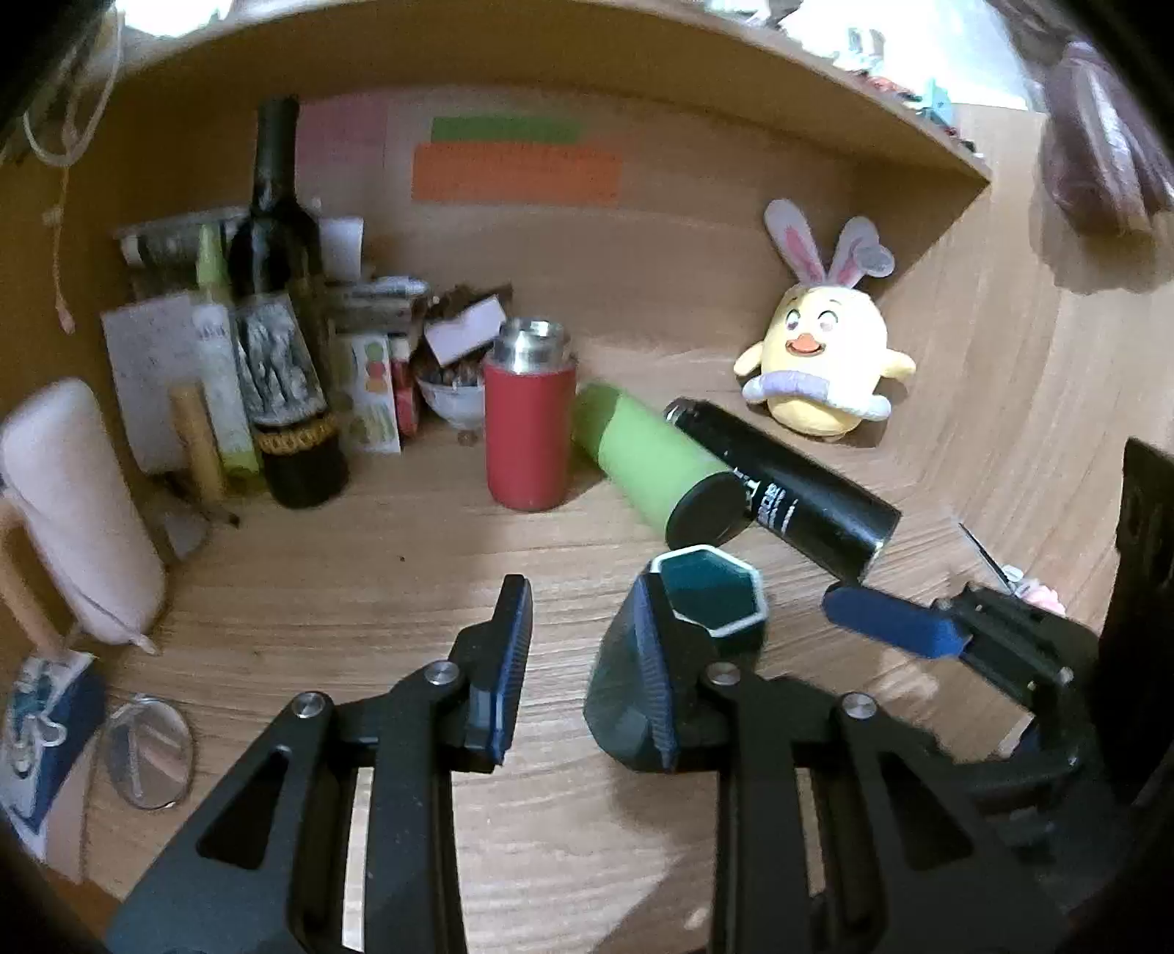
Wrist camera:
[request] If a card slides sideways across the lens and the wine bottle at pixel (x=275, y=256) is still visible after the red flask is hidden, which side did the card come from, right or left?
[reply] right
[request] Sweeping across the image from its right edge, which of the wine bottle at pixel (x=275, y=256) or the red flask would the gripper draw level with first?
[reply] the red flask
